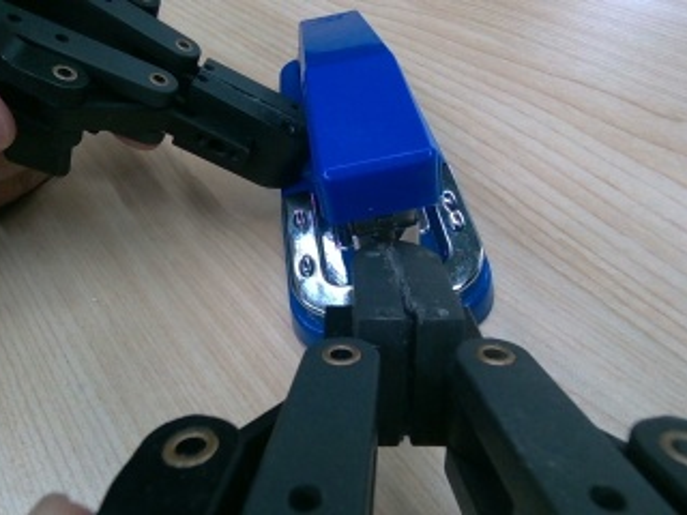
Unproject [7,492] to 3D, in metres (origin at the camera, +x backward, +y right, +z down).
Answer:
(-0.122, -0.087, 0.061)

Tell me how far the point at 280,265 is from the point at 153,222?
2.14 inches

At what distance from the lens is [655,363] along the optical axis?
4.61 inches

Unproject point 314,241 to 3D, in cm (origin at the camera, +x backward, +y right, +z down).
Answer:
(-13.4, -0.8, -0.5)

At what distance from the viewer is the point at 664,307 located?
12.5cm

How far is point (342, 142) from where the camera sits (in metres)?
0.08

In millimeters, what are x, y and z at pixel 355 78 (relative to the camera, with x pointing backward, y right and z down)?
(-92, 2, -35)

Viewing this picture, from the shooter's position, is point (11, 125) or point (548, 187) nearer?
point (11, 125)

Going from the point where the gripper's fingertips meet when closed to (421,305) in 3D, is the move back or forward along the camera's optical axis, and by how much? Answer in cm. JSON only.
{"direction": "back", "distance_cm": 3.3}

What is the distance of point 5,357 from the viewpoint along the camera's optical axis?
0.15 metres

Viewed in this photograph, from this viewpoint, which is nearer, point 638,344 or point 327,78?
point 327,78

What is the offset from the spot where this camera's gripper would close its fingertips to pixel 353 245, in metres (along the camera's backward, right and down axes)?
(-0.009, -0.009, -0.009)

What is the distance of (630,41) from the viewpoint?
193mm

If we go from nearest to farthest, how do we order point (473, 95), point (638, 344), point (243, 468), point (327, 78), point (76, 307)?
point (243, 468) < point (327, 78) < point (638, 344) < point (76, 307) < point (473, 95)

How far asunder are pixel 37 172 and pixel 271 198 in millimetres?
91

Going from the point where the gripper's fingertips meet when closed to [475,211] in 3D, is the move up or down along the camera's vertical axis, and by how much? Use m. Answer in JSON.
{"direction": "up", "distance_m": 0.022}

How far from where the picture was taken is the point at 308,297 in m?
0.11

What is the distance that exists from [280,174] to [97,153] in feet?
0.34

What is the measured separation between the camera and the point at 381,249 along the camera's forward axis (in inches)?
3.98

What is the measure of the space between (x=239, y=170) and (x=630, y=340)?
0.12 m

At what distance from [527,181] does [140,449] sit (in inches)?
5.60

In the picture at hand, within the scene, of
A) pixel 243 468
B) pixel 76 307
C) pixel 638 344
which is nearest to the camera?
pixel 243 468

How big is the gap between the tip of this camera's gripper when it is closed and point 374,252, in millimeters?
16

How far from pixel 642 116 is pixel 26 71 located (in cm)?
19.1

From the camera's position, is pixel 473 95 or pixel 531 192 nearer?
pixel 531 192

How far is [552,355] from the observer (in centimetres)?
12.2

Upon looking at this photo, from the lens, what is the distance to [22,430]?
13.2 cm
